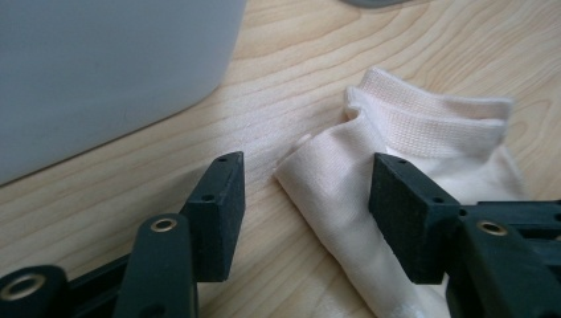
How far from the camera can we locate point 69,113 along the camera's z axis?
7.9 centimetres

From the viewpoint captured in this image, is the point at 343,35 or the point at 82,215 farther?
the point at 343,35

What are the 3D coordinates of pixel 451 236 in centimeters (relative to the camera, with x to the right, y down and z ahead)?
(3.9, 1.8, 6.6)

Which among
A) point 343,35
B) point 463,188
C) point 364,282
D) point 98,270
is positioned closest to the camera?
point 98,270

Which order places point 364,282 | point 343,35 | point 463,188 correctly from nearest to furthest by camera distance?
point 364,282 < point 463,188 < point 343,35

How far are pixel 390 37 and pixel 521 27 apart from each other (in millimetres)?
170

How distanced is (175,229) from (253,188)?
55 millimetres

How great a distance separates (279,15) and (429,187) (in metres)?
0.137

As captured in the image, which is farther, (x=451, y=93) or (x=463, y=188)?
(x=451, y=93)

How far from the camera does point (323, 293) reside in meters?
0.105

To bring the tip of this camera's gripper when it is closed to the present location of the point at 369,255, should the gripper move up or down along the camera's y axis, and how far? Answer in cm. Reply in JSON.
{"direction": "down", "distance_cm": 2.2}

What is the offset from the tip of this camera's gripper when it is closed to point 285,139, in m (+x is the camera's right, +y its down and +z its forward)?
(-0.008, -0.016, 0.017)

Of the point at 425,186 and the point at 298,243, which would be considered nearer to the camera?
the point at 425,186

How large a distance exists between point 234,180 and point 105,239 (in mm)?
50

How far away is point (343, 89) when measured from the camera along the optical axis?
0.156 metres

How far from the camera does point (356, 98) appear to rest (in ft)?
0.368

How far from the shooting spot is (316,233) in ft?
0.363

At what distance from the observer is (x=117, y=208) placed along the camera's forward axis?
9.7 cm

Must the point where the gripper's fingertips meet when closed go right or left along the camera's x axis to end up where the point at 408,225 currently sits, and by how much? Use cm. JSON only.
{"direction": "right", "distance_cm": 2.3}

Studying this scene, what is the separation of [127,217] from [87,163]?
25mm

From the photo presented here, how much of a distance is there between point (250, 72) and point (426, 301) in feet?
0.389

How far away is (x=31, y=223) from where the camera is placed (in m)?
0.088

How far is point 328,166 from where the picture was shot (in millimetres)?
93

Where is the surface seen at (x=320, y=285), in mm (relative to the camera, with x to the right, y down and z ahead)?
(15, 47, 106)

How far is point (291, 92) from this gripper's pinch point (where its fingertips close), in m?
0.051

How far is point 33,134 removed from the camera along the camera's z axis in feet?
0.254

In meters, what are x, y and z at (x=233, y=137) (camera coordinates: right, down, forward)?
(-0.020, -0.010, 0.123)
